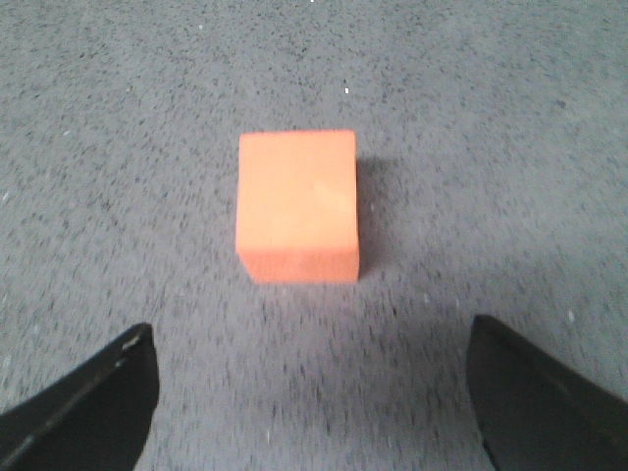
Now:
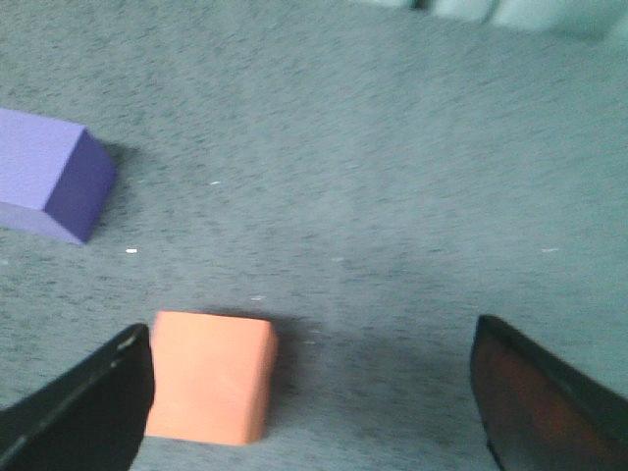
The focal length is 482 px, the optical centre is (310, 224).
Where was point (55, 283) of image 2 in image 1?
out of view
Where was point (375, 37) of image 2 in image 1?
out of view
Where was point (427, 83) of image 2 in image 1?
out of view
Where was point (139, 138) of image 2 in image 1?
out of view
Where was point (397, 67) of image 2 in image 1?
out of view
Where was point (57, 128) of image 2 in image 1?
out of view
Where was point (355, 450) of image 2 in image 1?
[20, 235]
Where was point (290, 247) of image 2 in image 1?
out of view
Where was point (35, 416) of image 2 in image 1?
on the gripper
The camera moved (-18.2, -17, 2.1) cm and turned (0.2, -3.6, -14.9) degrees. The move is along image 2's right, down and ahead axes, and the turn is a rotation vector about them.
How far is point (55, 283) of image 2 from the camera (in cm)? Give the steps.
Same point in image 1: out of view, so can't triangulate
Depth by eye ≈ 32.6 cm
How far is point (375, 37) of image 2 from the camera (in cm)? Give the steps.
Same point in image 1: out of view, so can't triangulate
Depth by eye ≈ 41.2 cm
